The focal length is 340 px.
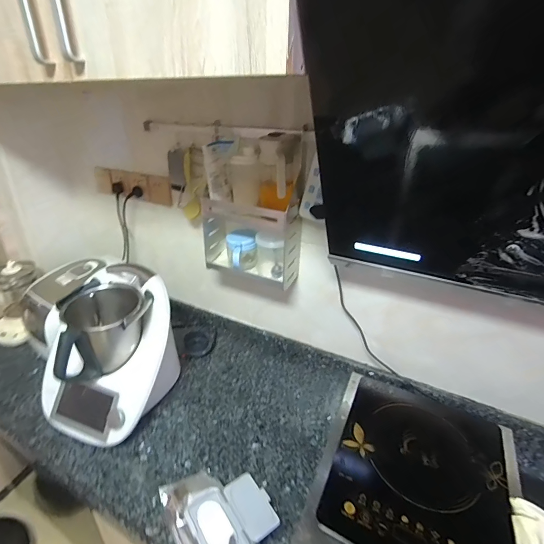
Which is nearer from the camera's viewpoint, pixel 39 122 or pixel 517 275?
pixel 517 275

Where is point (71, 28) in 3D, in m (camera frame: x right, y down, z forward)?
(-0.307, -0.372, 0.467)

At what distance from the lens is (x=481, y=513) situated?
0.621 m

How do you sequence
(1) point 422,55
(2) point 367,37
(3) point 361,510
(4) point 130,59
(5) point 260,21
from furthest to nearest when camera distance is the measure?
(2) point 367,37, (1) point 422,55, (3) point 361,510, (4) point 130,59, (5) point 260,21

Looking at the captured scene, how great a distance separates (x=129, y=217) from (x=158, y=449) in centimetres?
70.4

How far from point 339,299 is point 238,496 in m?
0.478

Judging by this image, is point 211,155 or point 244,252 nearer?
point 211,155

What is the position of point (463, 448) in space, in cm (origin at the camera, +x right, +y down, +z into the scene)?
(35.6, 32.8, 70.6)

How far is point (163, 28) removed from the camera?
41.2 cm

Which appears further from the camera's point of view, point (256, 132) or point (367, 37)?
point (367, 37)

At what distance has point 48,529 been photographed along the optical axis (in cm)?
127.0

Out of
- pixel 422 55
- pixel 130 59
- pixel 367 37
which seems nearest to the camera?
pixel 130 59

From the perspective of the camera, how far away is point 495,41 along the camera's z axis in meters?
0.748

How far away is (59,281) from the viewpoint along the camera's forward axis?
968 millimetres

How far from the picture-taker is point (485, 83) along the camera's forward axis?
0.842 metres

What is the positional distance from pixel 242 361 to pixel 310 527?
18.64 inches

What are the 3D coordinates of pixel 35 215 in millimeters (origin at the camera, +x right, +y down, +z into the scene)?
(-825, -197, 1098)

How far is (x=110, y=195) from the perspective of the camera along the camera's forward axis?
1.083 meters

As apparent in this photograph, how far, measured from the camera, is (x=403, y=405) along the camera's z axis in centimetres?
76.7

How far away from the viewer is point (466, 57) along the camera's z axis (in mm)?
847

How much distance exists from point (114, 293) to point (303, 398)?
561 mm

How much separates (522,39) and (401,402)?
30.16 inches

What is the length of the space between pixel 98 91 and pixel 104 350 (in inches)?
27.45
